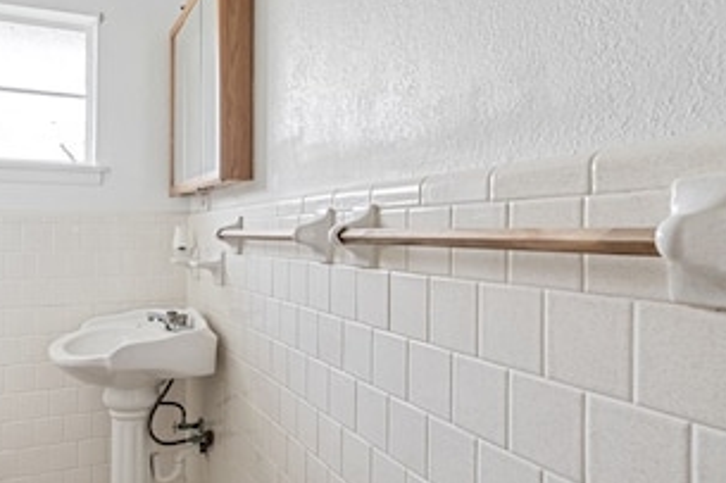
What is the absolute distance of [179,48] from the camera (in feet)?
6.70

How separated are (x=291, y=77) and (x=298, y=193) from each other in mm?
333

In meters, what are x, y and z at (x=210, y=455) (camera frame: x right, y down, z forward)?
(-0.60, 0.81, 1.87)

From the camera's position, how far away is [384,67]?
105 centimetres

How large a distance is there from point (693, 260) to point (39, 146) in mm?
2326

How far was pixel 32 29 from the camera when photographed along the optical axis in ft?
6.62

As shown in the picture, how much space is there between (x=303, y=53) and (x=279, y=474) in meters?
1.12

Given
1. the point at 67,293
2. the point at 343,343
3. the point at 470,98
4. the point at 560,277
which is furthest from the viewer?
the point at 67,293

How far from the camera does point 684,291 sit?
554mm

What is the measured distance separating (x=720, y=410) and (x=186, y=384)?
1916 mm

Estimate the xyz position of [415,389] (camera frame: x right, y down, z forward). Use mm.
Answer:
(70, 253, 913)

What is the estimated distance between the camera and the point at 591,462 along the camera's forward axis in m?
0.65

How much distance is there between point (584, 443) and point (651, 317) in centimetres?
17

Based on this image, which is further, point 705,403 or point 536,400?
point 536,400

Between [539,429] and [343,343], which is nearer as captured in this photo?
[539,429]

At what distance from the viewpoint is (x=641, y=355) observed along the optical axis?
1.99 feet

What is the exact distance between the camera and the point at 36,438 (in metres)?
1.90

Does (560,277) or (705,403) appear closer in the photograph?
(705,403)

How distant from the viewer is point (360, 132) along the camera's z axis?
1116 mm

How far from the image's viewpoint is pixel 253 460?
153 cm

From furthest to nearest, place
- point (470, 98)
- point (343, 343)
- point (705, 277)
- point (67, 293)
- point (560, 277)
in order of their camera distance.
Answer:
point (67, 293)
point (343, 343)
point (470, 98)
point (560, 277)
point (705, 277)

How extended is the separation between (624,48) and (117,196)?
201 centimetres

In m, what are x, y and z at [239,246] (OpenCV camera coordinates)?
(-0.43, 0.02, 1.65)
